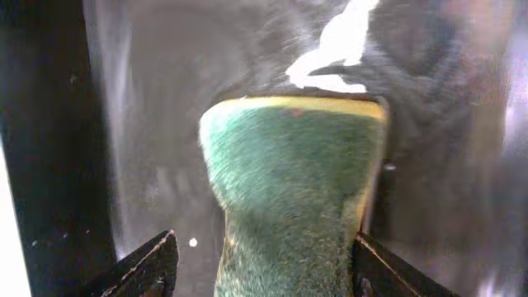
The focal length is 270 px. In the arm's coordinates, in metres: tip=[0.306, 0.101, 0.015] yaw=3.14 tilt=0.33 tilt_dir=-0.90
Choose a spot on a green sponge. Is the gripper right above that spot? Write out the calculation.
Green sponge: at (293, 181)
Where the gripper would land: (261, 245)
Offset right in the image ≈ 0.010 m
Offset up in the image ≈ 0.024 m
Image right, in the arm's axes = (cos(yaw), sin(yaw)) = (cos(3.14), sin(3.14)) = (-1.000, 0.002)
Image up, in the arm's axes = (-sin(yaw), cos(yaw)) = (-0.002, -1.000)
Move = offset right × image right + offset up × image up = 0.010 × (-1.000, 0.002) + 0.024 × (-0.002, -1.000) = (-0.010, -0.024) m
New position = tip + move = (0.306, 0.101) + (-0.010, -0.024) = (0.296, 0.077) m
Distance to move = √((-0.010)² + (-0.024)²) = 0.026 m
Lined up (within 0.02 m)? 0.026 ≥ 0.02, so no
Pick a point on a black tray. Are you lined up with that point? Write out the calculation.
Black tray: at (49, 124)
Where the gripper would land: (261, 245)
Offset right in the image ≈ -0.086 m
Offset up in the image ≈ 0.042 m
Image right, in the arm's axes = (cos(yaw), sin(yaw)) = (cos(3.14), sin(3.14)) = (-1.000, 0.002)
Image up, in the arm's axes = (-sin(yaw), cos(yaw)) = (-0.002, -1.000)
Move = offset right × image right + offset up × image up = -0.086 × (-1.000, 0.002) + 0.042 × (-0.002, -1.000) = (0.086, -0.042) m
New position = tip + move = (0.306, 0.101) + (0.086, -0.042) = (0.392, 0.059) m
Distance to move = √(0.086² + (-0.042)²) = 0.096 m
Lined up (within 0.02 m)? 0.096 ≥ 0.02, so no
